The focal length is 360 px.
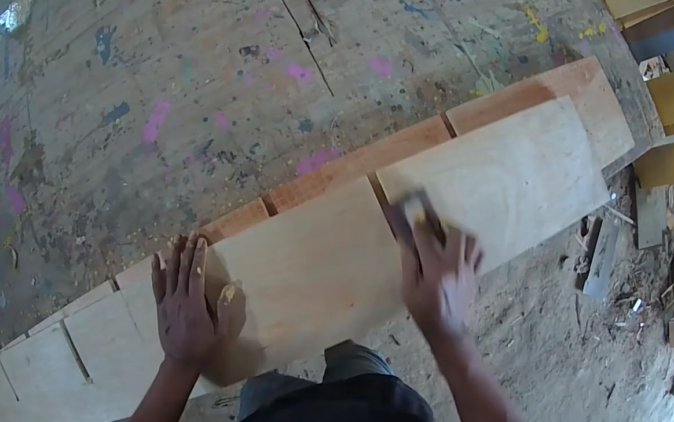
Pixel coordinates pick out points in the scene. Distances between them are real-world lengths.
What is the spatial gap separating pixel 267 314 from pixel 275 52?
0.40 meters

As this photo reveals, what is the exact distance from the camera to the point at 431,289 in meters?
0.41

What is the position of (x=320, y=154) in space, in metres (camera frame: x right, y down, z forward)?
(-0.025, -0.084, 0.531)

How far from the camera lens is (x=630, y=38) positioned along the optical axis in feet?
2.98

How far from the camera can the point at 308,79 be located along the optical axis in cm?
53.0

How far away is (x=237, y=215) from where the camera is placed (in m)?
0.50

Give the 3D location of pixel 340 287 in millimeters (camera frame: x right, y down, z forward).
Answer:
(4, 104, 479)

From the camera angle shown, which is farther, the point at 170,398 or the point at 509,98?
the point at 509,98

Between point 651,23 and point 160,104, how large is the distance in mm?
1694

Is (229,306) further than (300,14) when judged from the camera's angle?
No

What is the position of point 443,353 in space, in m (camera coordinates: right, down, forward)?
(0.131, 0.179, 0.408)

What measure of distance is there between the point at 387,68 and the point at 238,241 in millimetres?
350

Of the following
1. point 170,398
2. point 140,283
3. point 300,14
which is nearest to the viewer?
point 170,398

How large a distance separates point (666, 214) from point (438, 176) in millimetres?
1885

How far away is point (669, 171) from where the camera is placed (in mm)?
1285

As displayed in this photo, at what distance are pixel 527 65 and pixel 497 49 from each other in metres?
0.06

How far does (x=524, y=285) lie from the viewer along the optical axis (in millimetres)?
1361

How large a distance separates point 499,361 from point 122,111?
5.283ft

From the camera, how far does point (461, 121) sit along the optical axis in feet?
1.69

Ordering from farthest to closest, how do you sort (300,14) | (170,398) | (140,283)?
(300,14) → (140,283) → (170,398)

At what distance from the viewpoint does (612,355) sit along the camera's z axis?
53.86 inches

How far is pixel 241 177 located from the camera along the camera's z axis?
52.4cm
